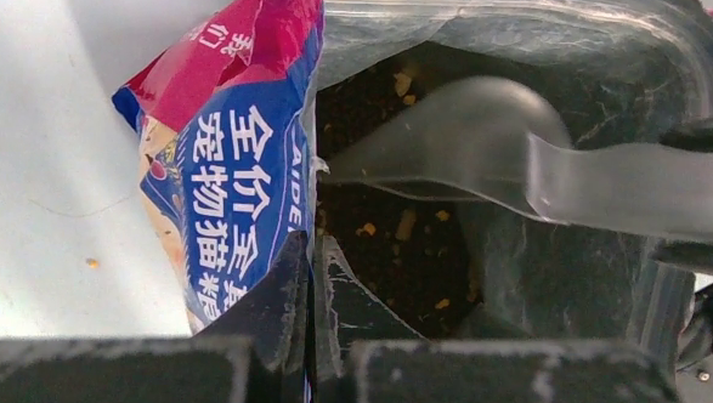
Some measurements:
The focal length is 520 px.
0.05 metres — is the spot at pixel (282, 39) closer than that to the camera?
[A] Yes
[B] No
[B] No
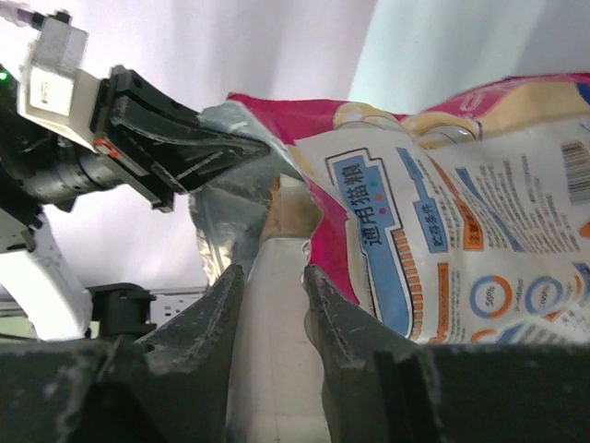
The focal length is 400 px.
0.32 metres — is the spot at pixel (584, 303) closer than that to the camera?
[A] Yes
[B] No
[A] Yes
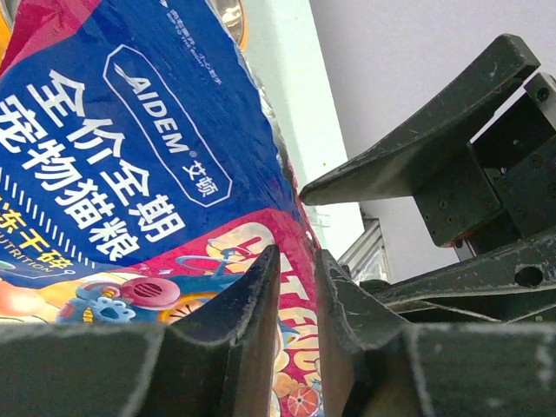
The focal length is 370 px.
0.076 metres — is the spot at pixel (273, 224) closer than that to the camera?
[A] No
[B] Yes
[A] No
